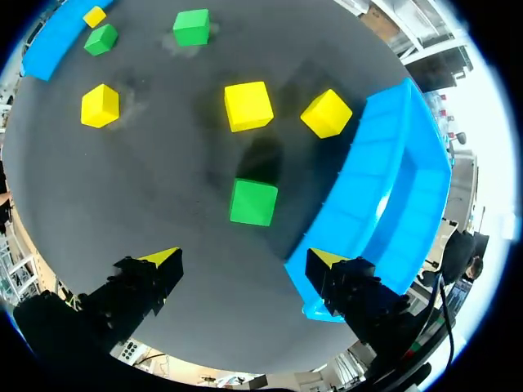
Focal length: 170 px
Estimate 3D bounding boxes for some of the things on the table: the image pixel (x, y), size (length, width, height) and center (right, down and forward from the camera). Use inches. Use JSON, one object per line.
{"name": "yellow cube", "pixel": [328, 114], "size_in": [1.3, 1.3, 1.2], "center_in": [2.1, -2.7, 5.2]}

